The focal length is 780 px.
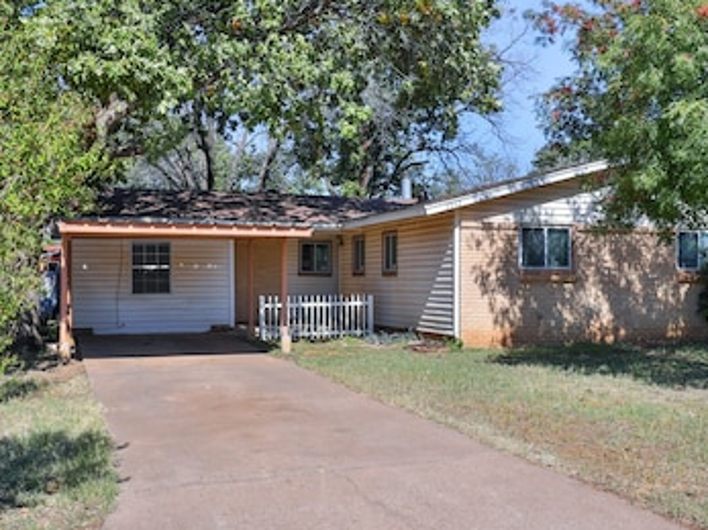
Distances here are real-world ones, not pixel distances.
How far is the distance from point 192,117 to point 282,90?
5642 mm

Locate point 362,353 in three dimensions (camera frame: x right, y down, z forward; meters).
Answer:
(0.16, 1.62, 14.27)

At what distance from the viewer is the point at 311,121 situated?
15.2 metres

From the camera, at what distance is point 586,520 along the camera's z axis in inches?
197

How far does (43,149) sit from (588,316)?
1310 cm

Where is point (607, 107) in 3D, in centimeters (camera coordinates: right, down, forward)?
(386, -241, 1172)

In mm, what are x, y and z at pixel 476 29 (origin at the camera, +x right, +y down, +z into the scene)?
(2455, -4699, 15519)

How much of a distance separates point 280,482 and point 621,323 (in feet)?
38.2

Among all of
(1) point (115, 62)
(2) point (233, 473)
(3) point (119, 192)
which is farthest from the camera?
(3) point (119, 192)

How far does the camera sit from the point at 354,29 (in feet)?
47.1

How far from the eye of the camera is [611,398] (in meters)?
9.28

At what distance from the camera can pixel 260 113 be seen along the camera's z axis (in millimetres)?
13404

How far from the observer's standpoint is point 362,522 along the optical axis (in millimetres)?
5028

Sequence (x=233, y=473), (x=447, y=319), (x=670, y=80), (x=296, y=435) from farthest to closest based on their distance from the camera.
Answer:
(x=447, y=319) → (x=670, y=80) → (x=296, y=435) → (x=233, y=473)

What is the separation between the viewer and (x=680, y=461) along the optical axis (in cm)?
630

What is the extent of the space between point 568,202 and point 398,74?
4.68m

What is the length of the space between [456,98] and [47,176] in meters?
14.1

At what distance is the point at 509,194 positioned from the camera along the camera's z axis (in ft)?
48.7

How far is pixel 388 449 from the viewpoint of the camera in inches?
273

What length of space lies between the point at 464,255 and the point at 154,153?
770 cm

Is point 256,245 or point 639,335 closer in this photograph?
point 639,335

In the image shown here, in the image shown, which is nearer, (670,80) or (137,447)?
(137,447)

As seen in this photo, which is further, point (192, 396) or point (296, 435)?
point (192, 396)
